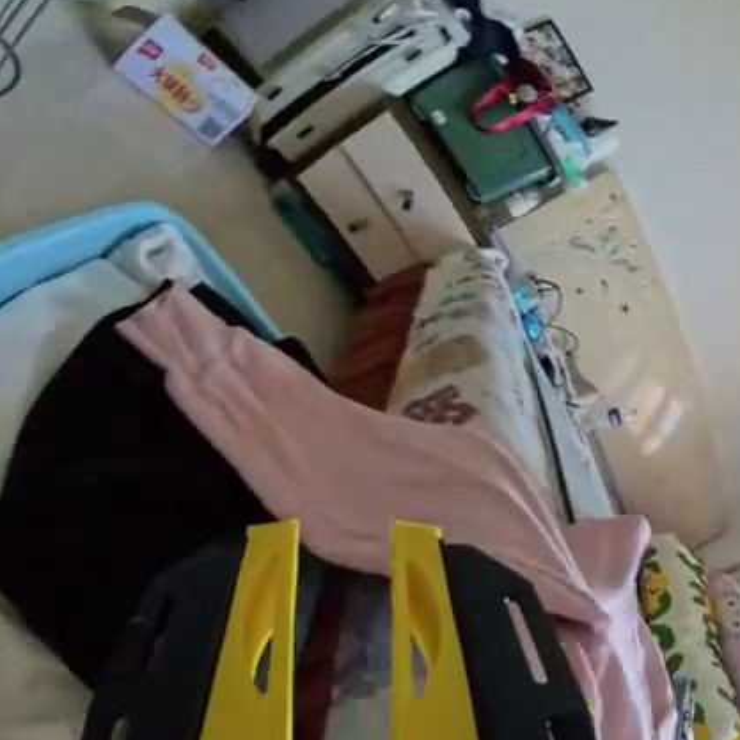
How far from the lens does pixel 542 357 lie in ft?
5.478

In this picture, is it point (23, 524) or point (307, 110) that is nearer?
point (23, 524)

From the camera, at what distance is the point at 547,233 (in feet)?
6.711

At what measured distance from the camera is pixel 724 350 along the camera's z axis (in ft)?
6.950

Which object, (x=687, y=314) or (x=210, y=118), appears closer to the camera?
(x=210, y=118)

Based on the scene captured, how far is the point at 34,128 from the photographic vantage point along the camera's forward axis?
0.852 metres

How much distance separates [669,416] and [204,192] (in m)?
2.250

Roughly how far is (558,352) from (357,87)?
114.3cm

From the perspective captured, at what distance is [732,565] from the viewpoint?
2.136m

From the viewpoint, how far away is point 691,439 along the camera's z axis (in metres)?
2.274

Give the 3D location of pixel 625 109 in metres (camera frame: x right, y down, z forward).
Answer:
(1.048, -1.161, 1.866)

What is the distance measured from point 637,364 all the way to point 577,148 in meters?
1.040

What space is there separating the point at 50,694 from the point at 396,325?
3.715 ft

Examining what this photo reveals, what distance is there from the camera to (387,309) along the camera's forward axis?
4.685 feet

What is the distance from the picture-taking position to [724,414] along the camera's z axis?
2.213 m

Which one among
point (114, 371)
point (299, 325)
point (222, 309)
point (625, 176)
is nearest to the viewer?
point (114, 371)

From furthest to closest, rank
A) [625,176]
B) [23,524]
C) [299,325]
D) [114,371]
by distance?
[625,176]
[299,325]
[114,371]
[23,524]

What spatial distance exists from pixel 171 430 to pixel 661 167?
229.7 centimetres

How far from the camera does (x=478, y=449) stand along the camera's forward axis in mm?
450

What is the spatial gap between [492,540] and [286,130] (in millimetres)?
1680

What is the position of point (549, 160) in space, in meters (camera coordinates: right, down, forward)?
(0.630, -0.779, 1.704)

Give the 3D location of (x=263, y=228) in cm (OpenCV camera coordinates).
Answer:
(-32.0, -44.9, 152.7)

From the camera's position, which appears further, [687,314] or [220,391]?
[687,314]
